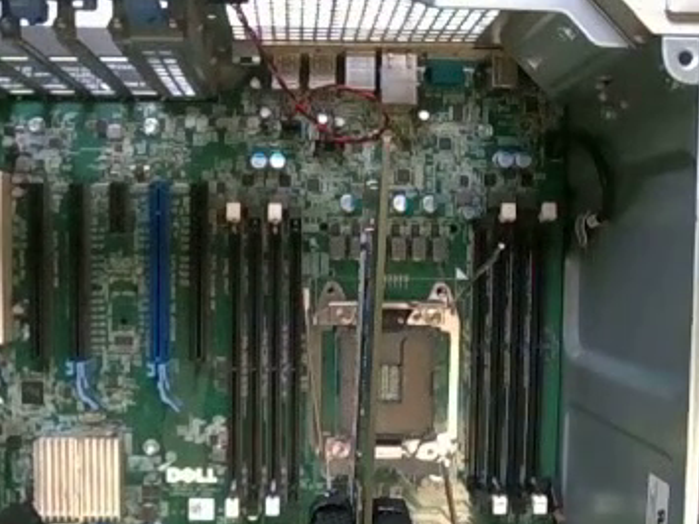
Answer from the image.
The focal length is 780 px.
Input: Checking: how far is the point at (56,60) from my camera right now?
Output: 31.7 cm
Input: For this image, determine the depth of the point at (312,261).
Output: 39.8 cm
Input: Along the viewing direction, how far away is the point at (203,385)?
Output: 39.4 cm
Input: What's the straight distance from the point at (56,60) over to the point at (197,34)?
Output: 6.1 cm
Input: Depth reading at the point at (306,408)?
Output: 39.7 cm
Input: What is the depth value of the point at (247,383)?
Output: 39.3 cm
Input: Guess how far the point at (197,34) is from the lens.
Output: 31.3 cm
